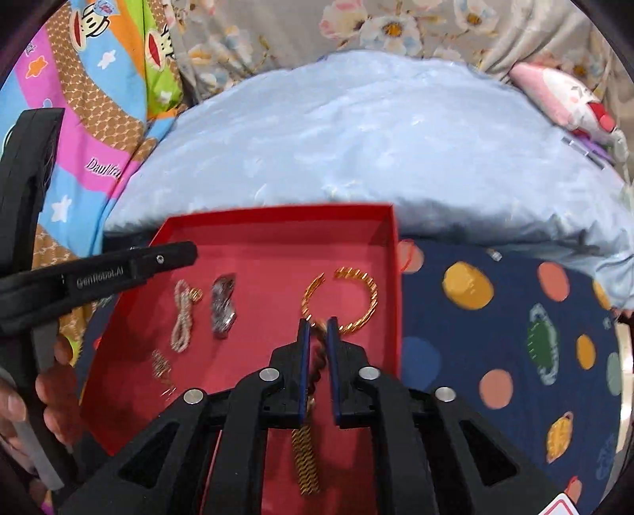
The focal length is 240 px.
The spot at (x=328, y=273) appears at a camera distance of 21.3 cm.
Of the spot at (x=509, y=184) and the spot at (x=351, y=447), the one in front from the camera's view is the spot at (x=351, y=447).
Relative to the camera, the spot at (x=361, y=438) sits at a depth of 13.0 cm.
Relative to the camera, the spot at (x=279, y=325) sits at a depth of 19.2 cm.
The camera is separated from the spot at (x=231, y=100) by 59.8 cm.
